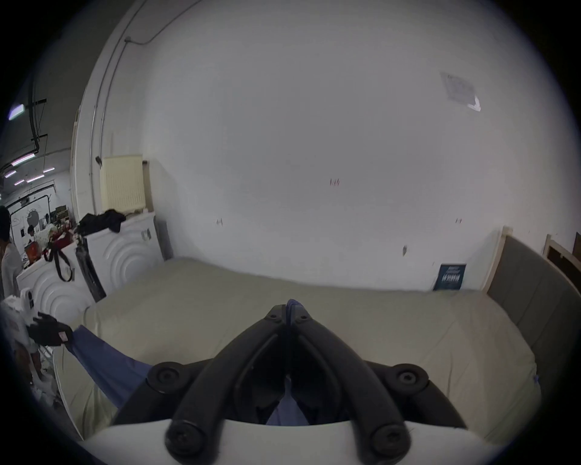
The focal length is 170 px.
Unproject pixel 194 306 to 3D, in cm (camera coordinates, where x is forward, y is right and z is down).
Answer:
(61.8, -41.2, 31.3)

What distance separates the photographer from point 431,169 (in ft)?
1.738

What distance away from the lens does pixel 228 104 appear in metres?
0.715

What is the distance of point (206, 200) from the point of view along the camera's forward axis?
937 millimetres

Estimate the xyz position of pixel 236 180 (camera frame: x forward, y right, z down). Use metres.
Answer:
(0.833, -0.277, -0.268)

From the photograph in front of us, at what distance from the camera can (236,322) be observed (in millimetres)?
553

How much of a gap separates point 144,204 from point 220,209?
814 mm

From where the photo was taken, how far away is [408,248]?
2.160 ft

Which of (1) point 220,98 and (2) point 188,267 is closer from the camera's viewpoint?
(1) point 220,98

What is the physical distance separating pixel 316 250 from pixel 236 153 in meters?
0.624

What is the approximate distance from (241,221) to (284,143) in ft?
1.478

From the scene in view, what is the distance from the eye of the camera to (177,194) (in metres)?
1.019

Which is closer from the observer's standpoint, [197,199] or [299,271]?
[299,271]

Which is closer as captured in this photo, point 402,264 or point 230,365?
point 230,365

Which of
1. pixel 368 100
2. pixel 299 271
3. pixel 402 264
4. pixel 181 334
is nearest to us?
pixel 181 334

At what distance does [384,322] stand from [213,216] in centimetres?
100.4

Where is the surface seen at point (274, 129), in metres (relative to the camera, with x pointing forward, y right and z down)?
(0.695, -0.075, -0.473)

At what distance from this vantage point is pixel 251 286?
2.586ft

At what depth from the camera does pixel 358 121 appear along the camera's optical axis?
57.6cm

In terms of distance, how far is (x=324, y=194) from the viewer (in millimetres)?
716

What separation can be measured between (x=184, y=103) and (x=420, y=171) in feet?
4.620

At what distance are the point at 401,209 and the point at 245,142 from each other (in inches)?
30.71

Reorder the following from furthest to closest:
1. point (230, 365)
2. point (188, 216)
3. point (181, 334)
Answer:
point (188, 216) > point (181, 334) > point (230, 365)
